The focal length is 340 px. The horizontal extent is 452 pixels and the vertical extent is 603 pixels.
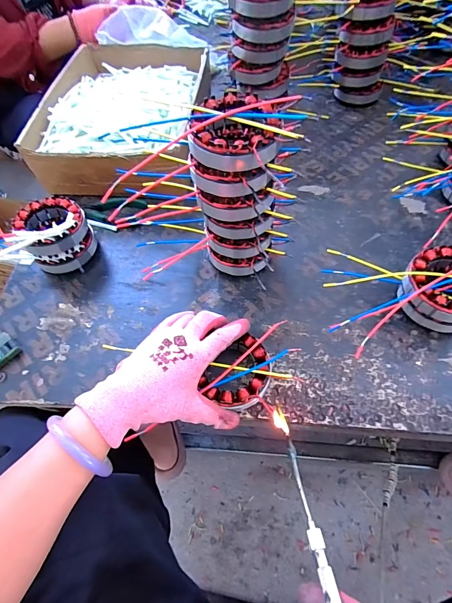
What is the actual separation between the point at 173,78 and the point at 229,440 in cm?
72.6

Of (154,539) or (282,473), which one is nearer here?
(154,539)

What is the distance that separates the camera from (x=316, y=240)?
0.479 meters

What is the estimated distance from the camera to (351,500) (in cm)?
78.3

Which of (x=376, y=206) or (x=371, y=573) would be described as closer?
(x=376, y=206)

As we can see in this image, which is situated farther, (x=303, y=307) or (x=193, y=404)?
(x=303, y=307)

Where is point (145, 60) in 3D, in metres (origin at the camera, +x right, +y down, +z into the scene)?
(-0.161, -0.479, 0.670)

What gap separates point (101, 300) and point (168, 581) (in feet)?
1.074

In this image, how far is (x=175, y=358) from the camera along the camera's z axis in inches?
12.29

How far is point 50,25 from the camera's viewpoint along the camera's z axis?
2.307 ft

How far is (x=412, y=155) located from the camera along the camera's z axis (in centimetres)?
56.0

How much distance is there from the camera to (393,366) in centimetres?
37.9

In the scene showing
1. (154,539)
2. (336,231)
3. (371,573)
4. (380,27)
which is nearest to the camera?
(154,539)

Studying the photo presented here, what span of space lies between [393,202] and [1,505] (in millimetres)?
578

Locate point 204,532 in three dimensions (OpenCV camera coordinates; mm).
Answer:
(-49, 535, 781)

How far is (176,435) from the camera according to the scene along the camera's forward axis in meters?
0.709

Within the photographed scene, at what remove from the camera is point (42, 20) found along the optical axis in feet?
2.311

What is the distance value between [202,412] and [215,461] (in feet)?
1.988

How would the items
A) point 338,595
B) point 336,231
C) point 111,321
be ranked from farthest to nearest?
point 336,231
point 111,321
point 338,595

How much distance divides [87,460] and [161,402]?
0.238 feet

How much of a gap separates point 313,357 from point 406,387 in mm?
101

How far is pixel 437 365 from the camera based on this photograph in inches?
14.78

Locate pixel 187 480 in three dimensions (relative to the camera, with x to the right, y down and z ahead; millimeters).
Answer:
(-95, 445, 839)
